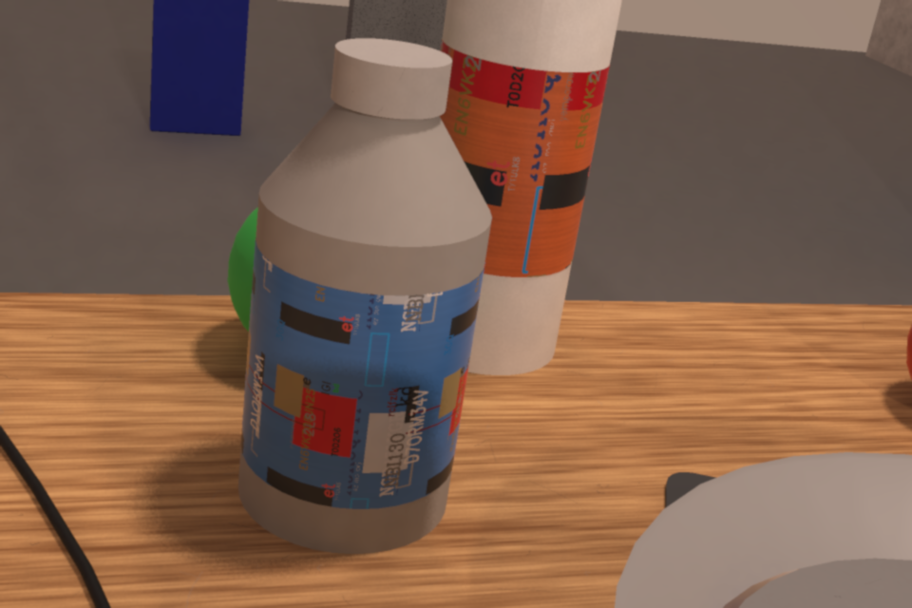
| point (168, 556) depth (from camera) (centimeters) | 31.1 |
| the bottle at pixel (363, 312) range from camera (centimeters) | 29.2 |
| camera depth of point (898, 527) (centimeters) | 34.3 |
